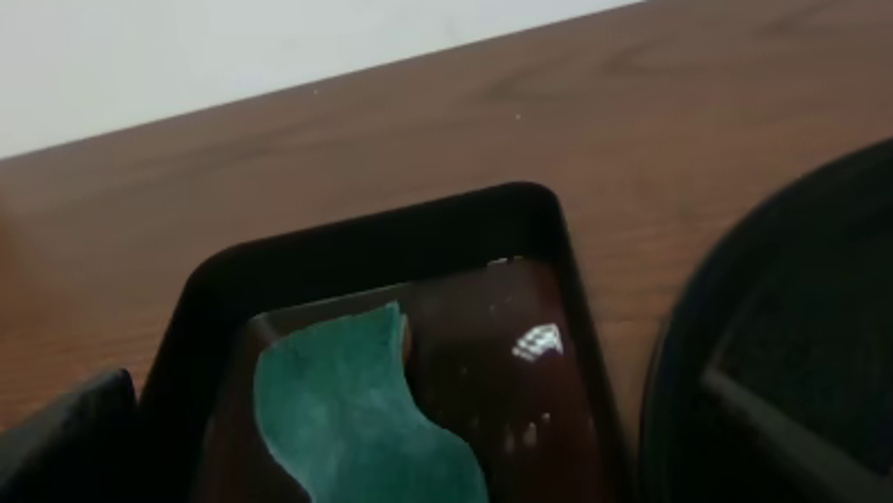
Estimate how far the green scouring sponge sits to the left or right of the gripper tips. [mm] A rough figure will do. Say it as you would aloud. left: eight millimetres
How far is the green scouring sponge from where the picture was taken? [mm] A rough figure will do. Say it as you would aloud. two hundred fifty millimetres
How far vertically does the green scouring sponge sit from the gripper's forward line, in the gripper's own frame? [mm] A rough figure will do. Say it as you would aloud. down: one hundred thirty-six millimetres
